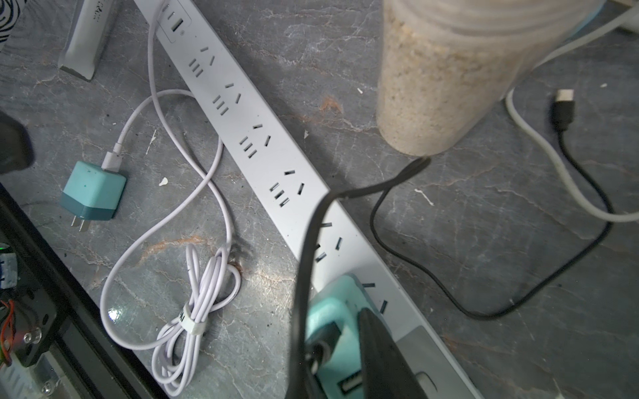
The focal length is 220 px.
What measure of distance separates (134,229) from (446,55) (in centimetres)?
24.0

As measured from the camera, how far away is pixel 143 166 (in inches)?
7.67

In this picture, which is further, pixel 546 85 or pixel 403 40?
pixel 546 85

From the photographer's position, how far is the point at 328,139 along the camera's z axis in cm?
18.7

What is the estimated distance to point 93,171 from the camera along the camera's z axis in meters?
0.193

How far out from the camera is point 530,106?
0.168m

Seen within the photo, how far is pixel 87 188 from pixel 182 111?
0.335 feet

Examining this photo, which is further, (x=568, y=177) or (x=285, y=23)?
(x=285, y=23)

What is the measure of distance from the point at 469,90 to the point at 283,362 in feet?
0.619

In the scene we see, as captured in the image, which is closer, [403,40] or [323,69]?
[403,40]

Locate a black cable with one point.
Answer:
(304, 255)

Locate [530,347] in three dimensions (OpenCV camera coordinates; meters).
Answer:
(0.158, 0.104, 0.166)

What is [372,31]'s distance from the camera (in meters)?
0.204

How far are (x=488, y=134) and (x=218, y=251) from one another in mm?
233

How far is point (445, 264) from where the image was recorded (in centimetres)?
17.5

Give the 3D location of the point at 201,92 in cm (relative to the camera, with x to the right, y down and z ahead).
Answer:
(-9.8, -8.3, 18.9)

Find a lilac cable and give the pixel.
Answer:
(193, 311)

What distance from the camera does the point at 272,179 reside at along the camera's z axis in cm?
16.9

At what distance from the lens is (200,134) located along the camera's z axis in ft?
0.635
